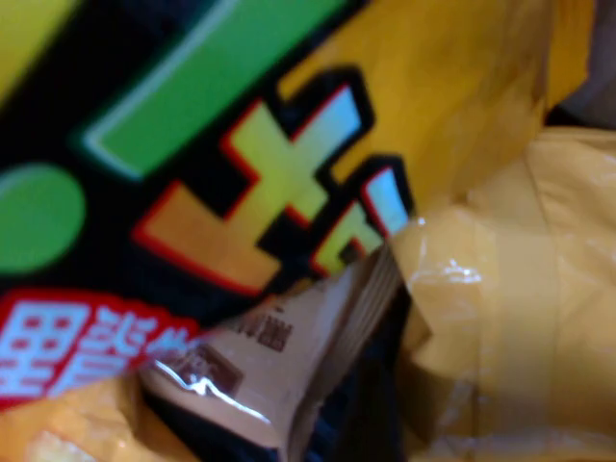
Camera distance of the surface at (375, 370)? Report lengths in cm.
Close to 10.7 centimetres.
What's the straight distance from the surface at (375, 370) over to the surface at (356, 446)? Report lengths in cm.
Best guess: 2.4 centimetres.
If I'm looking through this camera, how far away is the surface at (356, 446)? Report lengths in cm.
Maybe 8.5 centimetres.
